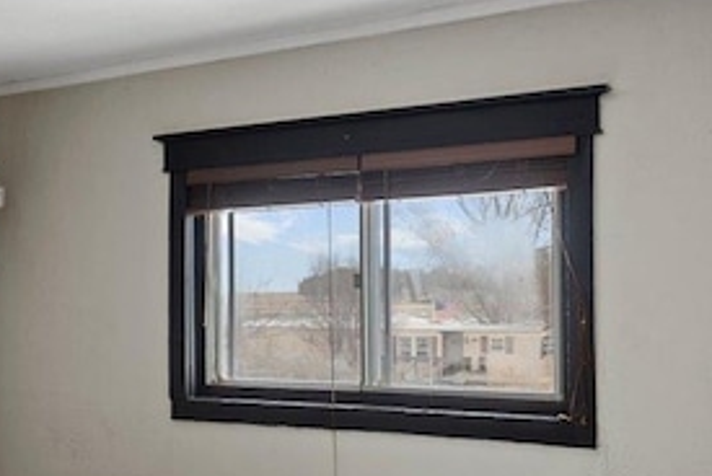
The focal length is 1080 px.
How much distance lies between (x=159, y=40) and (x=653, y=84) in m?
1.89

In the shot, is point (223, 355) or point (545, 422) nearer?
point (545, 422)

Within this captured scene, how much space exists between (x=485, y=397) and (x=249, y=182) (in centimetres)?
131

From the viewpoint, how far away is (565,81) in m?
3.95

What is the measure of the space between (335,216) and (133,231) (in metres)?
0.95

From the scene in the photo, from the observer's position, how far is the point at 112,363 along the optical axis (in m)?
4.76

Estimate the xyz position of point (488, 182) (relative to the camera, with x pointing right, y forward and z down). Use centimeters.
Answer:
(47, 408, -20)

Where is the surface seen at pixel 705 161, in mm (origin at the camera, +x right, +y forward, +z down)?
(1122, 3732, -241)

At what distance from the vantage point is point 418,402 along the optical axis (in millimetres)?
4203

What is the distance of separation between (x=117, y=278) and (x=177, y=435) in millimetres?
760

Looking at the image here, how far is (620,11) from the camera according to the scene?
3883 mm

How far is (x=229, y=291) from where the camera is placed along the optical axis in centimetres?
471

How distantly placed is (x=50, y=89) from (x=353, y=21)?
1.59 m

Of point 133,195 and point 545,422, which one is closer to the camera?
point 545,422

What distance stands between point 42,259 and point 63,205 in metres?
0.28

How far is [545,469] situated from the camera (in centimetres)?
391

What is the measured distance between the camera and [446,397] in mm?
4168

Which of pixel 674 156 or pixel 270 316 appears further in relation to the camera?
pixel 270 316

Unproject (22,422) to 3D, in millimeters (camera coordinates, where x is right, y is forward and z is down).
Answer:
(-1585, 4965, 878)

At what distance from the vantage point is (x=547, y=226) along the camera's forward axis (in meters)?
4.08

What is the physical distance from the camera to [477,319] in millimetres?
4196
